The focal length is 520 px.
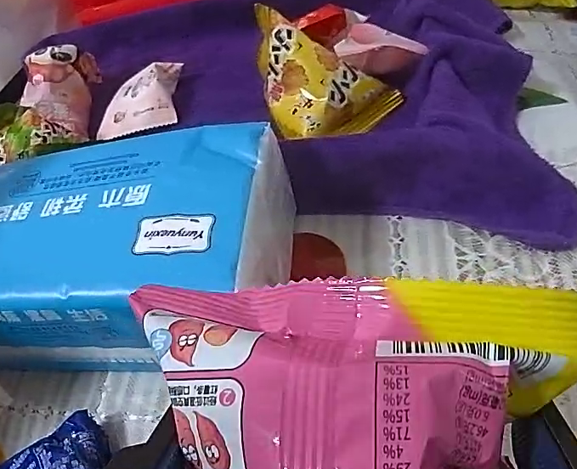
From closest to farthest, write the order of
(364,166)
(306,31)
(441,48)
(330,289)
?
(330,289), (364,166), (441,48), (306,31)

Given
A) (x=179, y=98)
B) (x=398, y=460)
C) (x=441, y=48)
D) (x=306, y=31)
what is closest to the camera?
(x=398, y=460)

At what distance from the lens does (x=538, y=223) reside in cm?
20.3

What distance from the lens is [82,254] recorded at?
0.173 meters

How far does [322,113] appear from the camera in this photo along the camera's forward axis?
257mm

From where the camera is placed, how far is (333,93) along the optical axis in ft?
0.843

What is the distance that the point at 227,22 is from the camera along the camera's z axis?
0.386 metres

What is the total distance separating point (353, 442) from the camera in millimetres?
83

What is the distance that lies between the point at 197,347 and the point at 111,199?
10.6cm

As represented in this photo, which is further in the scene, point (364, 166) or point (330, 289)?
point (364, 166)

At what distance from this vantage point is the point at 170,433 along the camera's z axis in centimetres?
9.7

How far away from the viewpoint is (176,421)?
9.4cm

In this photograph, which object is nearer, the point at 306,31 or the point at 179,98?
the point at 306,31

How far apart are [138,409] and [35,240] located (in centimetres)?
7.6

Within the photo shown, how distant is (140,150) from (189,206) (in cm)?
4.5

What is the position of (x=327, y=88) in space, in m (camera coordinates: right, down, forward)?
(0.018, -0.073, 0.256)

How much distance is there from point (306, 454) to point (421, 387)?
23 mm

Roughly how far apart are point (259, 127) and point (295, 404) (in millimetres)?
136

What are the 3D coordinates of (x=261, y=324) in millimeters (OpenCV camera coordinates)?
(-6, 18, 107)

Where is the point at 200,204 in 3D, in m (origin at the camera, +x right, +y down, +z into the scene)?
(-0.030, -0.010, 0.175)

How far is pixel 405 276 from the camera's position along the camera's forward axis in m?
0.210

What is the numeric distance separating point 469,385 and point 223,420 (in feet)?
0.147

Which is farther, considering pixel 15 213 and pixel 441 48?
pixel 441 48
